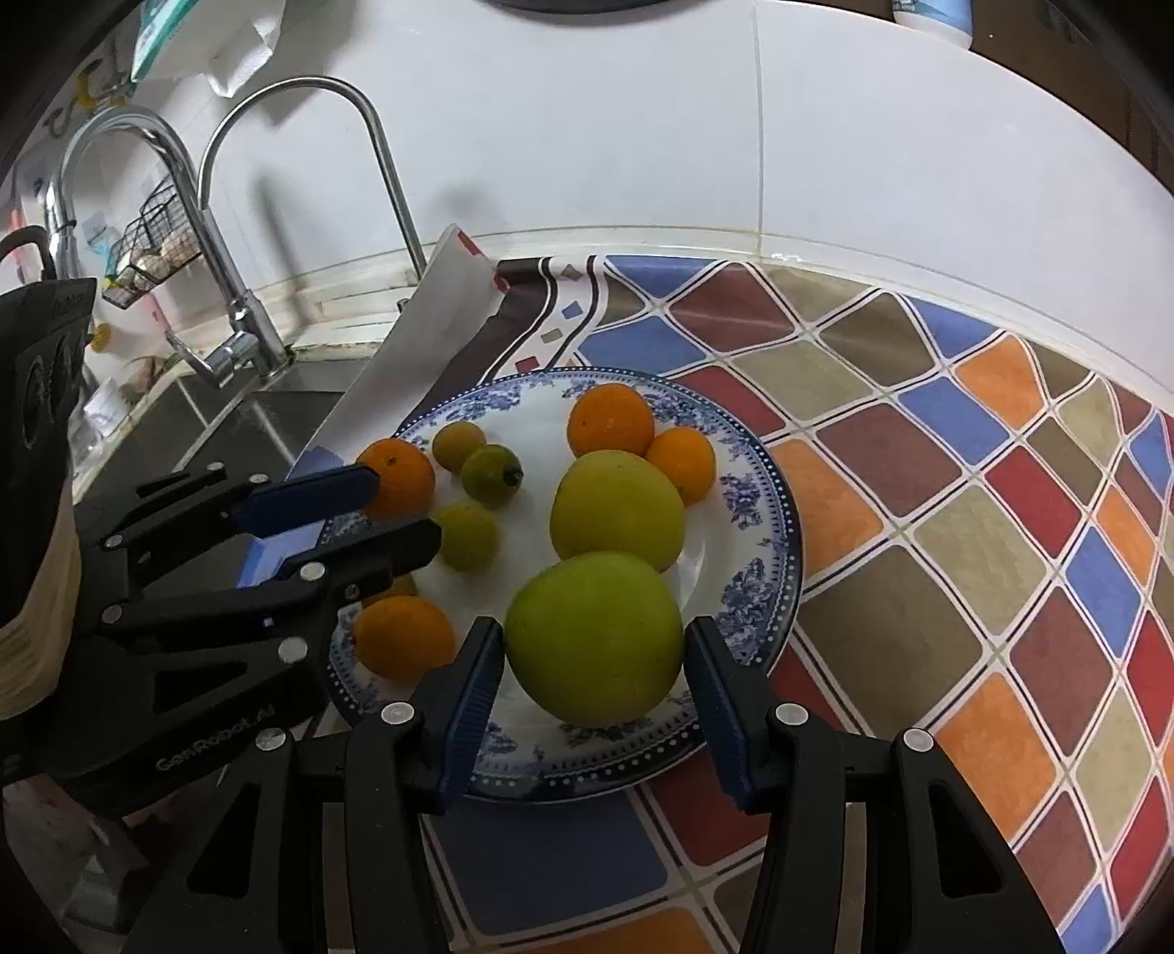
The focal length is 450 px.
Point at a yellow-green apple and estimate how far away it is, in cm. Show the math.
Location: (618, 505)
Edge pixels: (554, 500), (685, 517)
Apparent size = √((685 − 554)² + (517 − 500)²) = 132 px
Real size ≈ 4.7 cm
Distance from the camera = focal length × real size / apparent size = 450 × 4.7 / 132 = 16.0 cm
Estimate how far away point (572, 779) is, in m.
0.123
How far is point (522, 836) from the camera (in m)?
0.122
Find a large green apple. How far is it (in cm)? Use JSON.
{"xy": [594, 635], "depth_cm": 10.5}
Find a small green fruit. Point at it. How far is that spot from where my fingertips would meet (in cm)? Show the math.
Where the fingertips would meet: at (597, 629), depth ≈ 12.9 cm
Small green fruit: at (465, 535), depth ≈ 17.3 cm
Ahead = object depth − fingertip depth = 17.3 − 12.9 = 4.4 cm
Right of the fingertips ≈ -5.1 cm
Down from the fingertips ≈ -2.5 cm
Distance = √(ahead² + right² + down²) = √(4.4² + (-5.1)² + (-2.5)²) = 7.2 cm
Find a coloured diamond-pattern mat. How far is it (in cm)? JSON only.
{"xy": [955, 515], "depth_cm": 17.6}
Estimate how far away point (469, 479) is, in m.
0.200
